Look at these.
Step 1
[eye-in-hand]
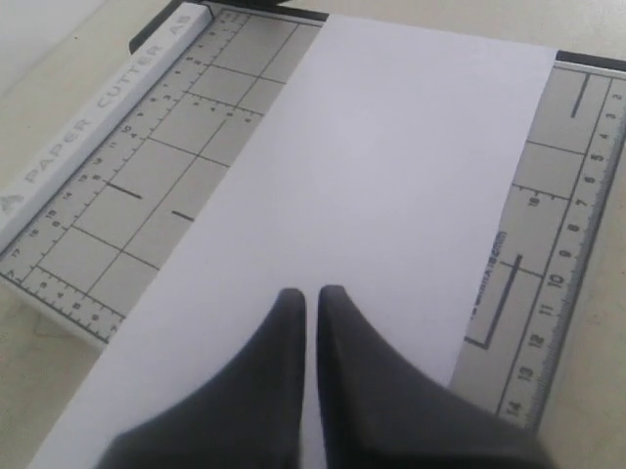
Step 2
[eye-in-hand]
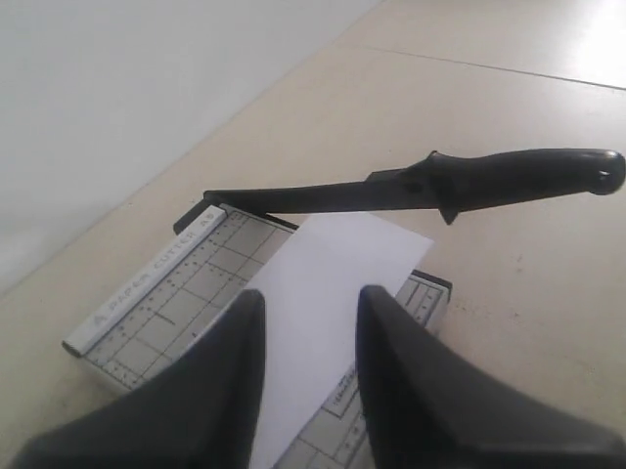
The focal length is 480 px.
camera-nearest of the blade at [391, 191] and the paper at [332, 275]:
The blade
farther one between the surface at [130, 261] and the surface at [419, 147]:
The surface at [419, 147]
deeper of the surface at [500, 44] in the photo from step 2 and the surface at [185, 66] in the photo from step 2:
The surface at [500, 44] in the photo from step 2
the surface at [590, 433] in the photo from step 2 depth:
60 millimetres
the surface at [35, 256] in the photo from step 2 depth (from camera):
461 millimetres
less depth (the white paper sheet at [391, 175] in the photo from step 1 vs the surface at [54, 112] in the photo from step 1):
The white paper sheet at [391, 175] in the photo from step 1
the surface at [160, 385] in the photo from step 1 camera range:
150 millimetres
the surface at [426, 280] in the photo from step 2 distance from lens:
377 millimetres
